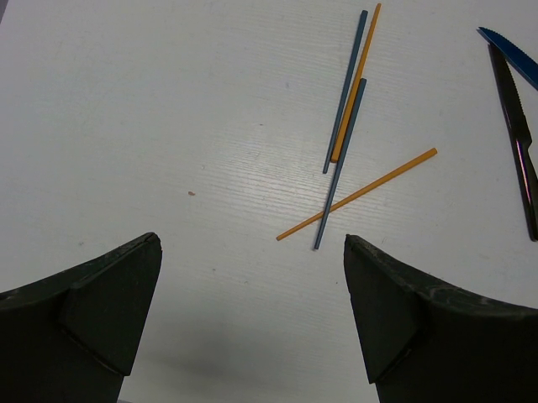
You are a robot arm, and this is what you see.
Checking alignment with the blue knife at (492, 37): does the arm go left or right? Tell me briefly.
Right, judging by the image.

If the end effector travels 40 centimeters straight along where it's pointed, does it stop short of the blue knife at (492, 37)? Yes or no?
no

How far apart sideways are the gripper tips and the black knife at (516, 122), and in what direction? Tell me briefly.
Estimate: 27.0 centimeters right.

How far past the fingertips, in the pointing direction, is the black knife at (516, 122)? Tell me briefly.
Around 20.4 centimeters forward.

